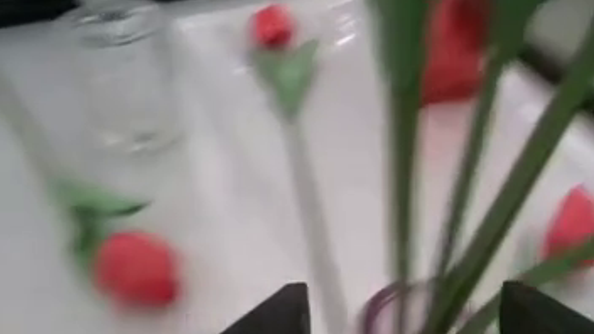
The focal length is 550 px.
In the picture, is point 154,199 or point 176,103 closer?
point 154,199

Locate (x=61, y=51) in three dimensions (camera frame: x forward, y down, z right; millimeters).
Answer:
(499, -97, -199)

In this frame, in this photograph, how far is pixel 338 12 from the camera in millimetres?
555

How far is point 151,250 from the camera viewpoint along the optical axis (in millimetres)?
290

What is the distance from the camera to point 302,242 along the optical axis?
1.072ft

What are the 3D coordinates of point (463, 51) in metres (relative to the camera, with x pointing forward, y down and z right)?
(0.411, -0.087, 0.126)

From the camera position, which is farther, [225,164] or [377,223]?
[225,164]

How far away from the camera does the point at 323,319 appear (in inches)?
11.17

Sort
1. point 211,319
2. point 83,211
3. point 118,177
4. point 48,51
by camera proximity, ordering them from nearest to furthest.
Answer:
point 211,319
point 83,211
point 118,177
point 48,51

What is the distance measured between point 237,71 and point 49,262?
0.221 m

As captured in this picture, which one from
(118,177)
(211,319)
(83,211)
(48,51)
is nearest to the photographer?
(211,319)

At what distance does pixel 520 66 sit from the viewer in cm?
47.6

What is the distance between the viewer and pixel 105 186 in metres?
0.369

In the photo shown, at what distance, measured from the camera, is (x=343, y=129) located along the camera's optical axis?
1.348 ft

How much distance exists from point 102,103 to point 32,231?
0.303ft

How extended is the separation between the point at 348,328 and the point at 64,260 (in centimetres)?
16.7

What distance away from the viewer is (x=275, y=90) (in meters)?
0.440

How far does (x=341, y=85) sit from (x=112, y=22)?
0.181 metres

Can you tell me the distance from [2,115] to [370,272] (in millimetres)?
301

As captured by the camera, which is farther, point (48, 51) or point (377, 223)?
point (48, 51)

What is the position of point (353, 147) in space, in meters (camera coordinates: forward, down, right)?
(0.393, -0.013, 0.042)

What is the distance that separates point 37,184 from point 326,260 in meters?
0.196

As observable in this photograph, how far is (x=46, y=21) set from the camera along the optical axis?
1.788 ft
